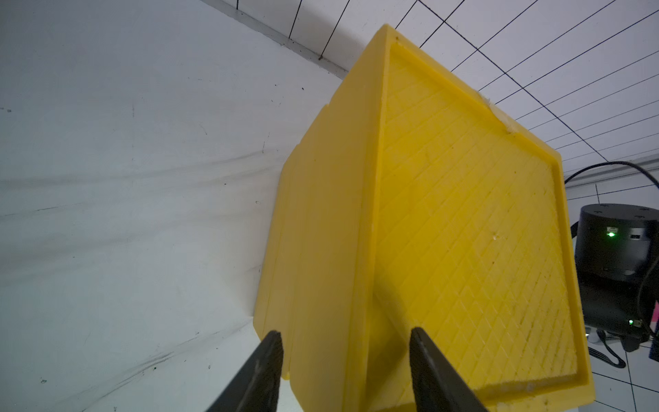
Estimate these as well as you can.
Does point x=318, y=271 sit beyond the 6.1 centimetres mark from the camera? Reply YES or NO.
YES
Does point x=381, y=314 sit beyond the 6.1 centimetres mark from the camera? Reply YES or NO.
YES
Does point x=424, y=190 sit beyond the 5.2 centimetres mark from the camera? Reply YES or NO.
YES
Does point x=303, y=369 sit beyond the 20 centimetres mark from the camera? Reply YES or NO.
NO
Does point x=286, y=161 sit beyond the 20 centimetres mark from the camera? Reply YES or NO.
YES
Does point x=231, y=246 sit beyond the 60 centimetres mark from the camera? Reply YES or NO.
NO
